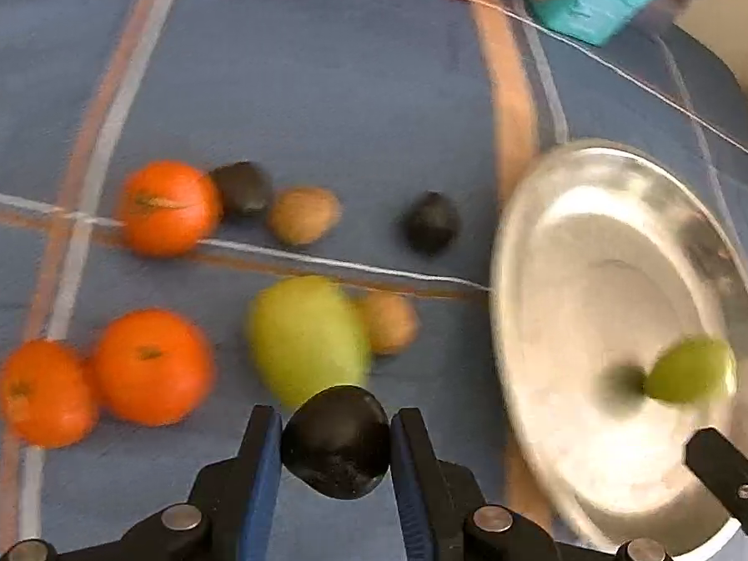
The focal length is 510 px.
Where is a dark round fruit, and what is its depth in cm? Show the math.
Pixel: (336, 452)
Endpoints: (303, 481), (381, 404)
Size in the image = √((381 − 303)² + (481 − 404)²) = 110 px
Physical size ≈ 2.7 cm
Depth = focal length × physical size / size in the image = 510 × 2.7 / 110 = 12.5 cm
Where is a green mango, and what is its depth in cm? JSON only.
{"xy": [307, 339], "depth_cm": 16.9}
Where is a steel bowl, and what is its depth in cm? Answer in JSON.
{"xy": [572, 233], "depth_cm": 26.2}
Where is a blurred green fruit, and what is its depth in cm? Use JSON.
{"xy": [690, 368], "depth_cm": 20.7}
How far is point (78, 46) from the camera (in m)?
0.22
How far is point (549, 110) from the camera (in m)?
0.28
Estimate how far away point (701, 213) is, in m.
0.27
